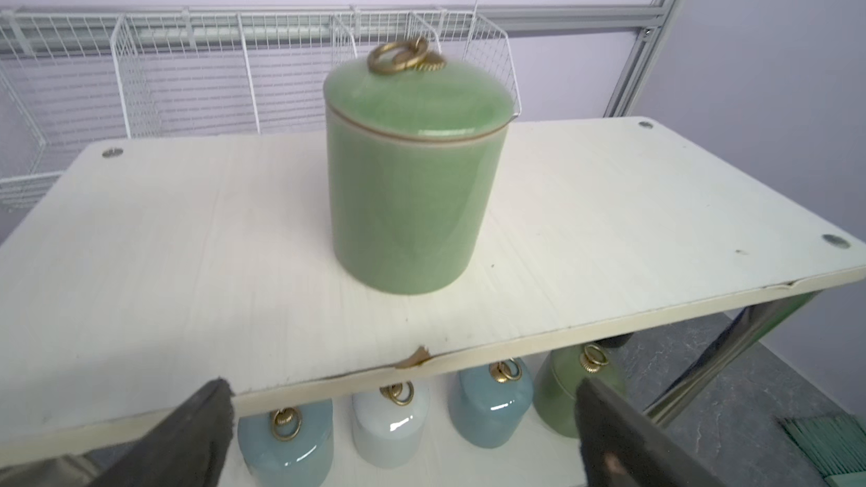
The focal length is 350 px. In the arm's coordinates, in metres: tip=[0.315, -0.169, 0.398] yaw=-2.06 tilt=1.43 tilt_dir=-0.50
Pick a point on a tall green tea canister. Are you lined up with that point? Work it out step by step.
Tall green tea canister: at (414, 178)
Spot straight below the gripper: (387, 462)
Offset right in the image ≈ 0.005 m
Offset up in the image ≈ 0.061 m
Image right, in the arm's axes = (cos(yaw), sin(yaw)) = (cos(-2.06), sin(-2.06)) = (-0.470, -0.883)
Image up, in the arm's axes = (-sin(yaw), cos(yaw)) = (0.883, -0.470)
Move = offset right · image right + offset up · image up = 0.005 · (-0.470, -0.883) + 0.061 · (0.883, -0.470) = (0.052, -0.033) m
Goal = tip + move = (0.315, -0.169) + (0.052, -0.033) = (0.367, -0.202) m
Distance to move = √(0.052² + (-0.033)²) = 0.062 m
Lined up (within 0.02 m)? 0.062 ≥ 0.02, so no
